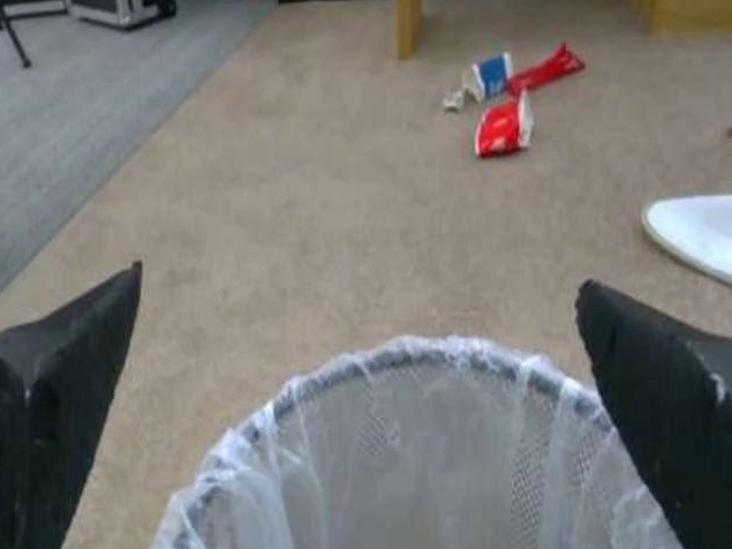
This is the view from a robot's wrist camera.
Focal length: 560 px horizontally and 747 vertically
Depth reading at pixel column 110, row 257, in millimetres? Approx. 951 mm
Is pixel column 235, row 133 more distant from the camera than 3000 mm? No
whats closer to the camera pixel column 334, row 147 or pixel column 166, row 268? Pixel column 166, row 268
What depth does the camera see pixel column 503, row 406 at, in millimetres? Approx. 305 mm
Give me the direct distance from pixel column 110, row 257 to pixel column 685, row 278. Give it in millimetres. Approx. 895 mm
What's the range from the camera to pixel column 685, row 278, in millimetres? Approx. 805 mm
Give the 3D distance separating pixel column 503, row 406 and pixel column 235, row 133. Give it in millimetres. Approx. 1104 mm
